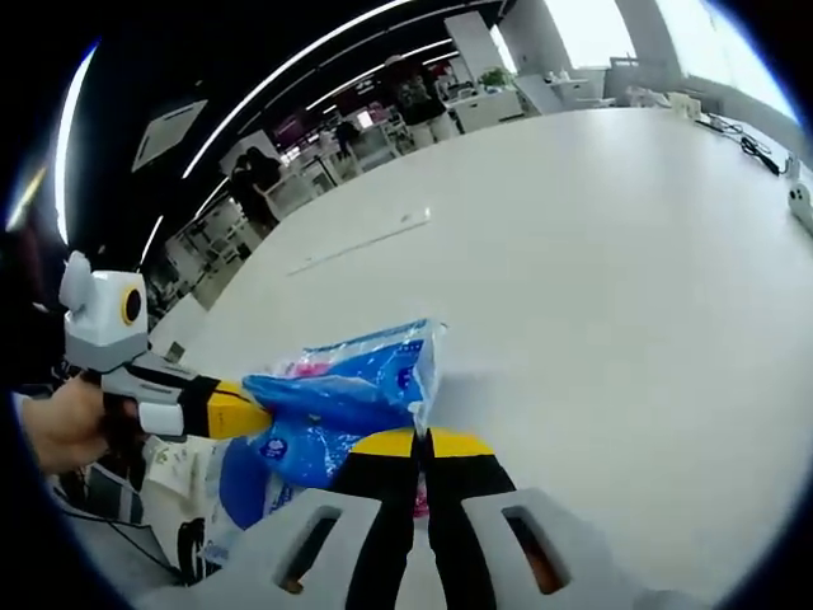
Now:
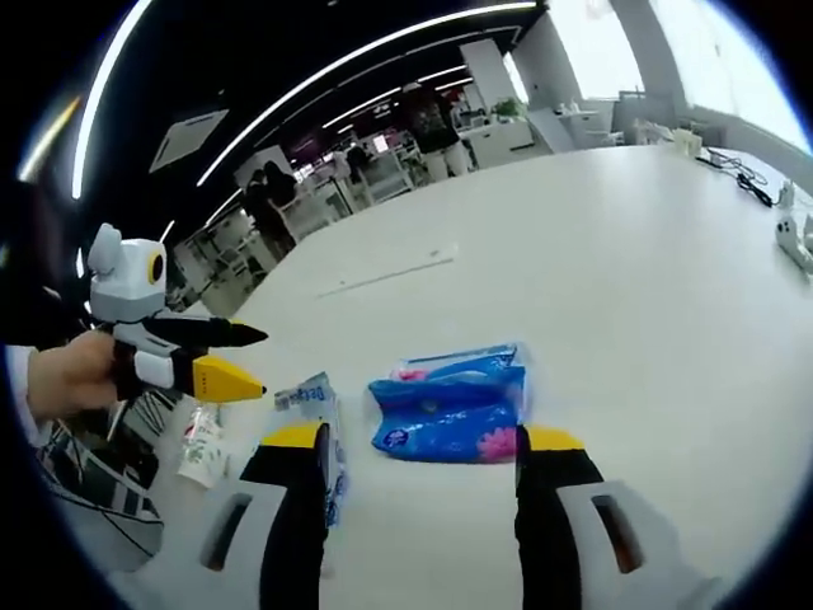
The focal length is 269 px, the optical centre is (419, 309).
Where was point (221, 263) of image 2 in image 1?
[212, 253]
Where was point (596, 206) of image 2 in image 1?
[588, 161]
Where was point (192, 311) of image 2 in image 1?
[182, 305]
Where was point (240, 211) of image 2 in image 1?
[229, 199]
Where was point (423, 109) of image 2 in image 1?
[406, 82]
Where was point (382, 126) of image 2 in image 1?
[366, 102]
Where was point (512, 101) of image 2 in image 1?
[499, 70]
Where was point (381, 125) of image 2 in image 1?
[365, 101]
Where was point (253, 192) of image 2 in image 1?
[238, 179]
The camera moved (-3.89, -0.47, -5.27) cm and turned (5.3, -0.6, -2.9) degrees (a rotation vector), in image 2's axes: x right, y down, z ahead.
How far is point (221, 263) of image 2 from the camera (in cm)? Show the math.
Same point in image 1: (212, 253)
Lens distortion: too large to triangulate
Depth ≈ 413.6 cm
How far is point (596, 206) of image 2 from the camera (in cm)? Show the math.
Same point in image 1: (588, 161)
Lens distortion: too large to triangulate
Depth ≈ 39.5 cm
